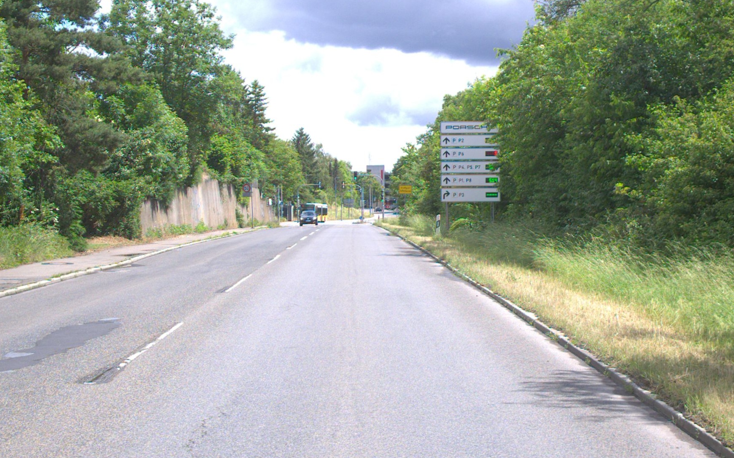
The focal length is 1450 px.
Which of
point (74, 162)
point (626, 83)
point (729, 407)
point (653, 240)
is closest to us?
point (729, 407)

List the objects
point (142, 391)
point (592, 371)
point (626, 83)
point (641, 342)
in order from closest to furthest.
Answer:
point (142, 391) < point (592, 371) < point (641, 342) < point (626, 83)

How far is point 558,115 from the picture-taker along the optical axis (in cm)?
4206

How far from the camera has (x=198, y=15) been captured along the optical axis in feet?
237

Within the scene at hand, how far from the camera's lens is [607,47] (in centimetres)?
3669

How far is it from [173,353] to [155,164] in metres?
43.5

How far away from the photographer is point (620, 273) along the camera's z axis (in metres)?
23.7

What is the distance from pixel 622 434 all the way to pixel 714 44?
26.1 m

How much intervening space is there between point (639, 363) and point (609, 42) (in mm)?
24635

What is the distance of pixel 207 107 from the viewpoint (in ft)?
250

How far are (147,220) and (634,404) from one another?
47.0m

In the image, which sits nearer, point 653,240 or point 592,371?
point 592,371

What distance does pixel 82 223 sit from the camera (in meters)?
45.3

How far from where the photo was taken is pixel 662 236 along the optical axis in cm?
2824

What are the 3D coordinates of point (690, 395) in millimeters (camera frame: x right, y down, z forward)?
(2344, 1203, 10524)

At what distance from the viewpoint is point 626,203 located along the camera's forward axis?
35.2m

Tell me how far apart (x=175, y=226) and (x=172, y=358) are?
51594 millimetres

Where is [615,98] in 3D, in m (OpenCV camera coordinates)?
(5.67, -2.96, 33.11)

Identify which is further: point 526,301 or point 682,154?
point 682,154

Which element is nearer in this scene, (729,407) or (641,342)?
(729,407)

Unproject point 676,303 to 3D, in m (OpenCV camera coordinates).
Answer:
(4.22, 1.01, 19.83)

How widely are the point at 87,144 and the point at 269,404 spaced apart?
3660 centimetres

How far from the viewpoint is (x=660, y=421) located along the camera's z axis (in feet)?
34.0
